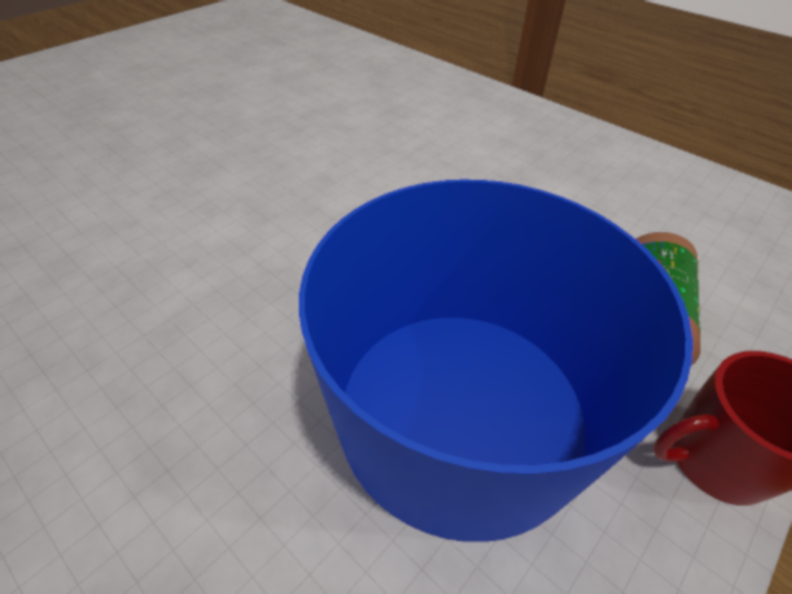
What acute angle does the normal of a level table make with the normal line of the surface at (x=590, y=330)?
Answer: 84°
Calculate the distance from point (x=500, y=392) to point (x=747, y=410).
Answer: 19.6 centimeters
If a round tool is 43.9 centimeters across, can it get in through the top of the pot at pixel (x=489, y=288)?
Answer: no
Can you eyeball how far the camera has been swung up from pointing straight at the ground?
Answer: 43°
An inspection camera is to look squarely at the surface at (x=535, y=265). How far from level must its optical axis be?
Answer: 5°
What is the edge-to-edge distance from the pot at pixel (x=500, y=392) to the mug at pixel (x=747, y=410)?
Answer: 2.9 centimeters
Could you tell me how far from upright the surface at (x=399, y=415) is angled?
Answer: 90°
